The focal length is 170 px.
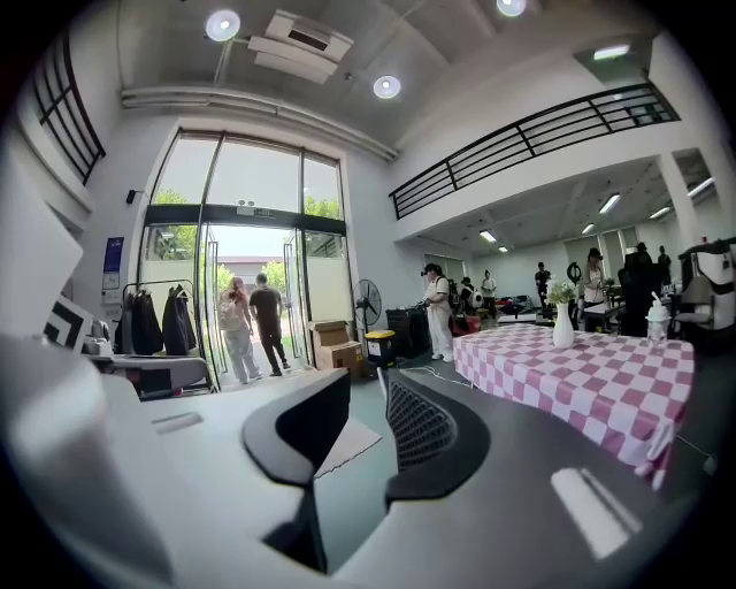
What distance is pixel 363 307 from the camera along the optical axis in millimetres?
2659

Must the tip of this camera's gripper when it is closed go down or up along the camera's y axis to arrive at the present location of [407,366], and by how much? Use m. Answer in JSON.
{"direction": "down", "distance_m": 1.090}

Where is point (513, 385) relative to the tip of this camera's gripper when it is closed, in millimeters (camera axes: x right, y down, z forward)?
(613, 360, 429)

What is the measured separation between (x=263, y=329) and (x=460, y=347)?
2459 mm

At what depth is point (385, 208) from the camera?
11.153 feet

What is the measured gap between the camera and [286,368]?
2398 mm

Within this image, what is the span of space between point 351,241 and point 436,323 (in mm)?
1917

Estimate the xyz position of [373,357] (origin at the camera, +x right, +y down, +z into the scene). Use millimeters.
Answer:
(65, 994, 2348)

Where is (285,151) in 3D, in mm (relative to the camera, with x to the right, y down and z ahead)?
(-1474, -2425, 2419)

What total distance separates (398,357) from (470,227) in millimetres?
3008

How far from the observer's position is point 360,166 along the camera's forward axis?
3.122m

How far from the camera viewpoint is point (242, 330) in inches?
76.94

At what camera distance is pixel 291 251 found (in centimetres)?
264.0

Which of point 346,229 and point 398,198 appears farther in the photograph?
point 398,198

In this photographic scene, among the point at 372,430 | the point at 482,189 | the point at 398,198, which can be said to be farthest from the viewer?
the point at 398,198

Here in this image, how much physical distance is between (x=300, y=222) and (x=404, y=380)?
9.405 ft

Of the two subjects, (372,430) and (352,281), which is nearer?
(372,430)

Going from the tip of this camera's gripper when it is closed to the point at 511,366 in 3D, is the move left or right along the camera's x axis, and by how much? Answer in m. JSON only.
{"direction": "right", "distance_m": 0.602}

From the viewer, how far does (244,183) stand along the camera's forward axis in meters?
2.040

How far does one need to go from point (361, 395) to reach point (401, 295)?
2.092 m

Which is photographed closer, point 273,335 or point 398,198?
point 273,335

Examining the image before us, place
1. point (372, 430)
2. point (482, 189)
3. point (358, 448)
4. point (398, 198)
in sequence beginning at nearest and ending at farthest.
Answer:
point (358, 448) < point (372, 430) < point (482, 189) < point (398, 198)

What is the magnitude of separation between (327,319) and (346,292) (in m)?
0.571

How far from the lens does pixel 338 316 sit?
9.276ft

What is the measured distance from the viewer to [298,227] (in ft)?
8.188

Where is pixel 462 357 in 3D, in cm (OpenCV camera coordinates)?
(61.0, 45.2, 98.9)

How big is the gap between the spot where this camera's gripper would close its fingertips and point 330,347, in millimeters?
2174
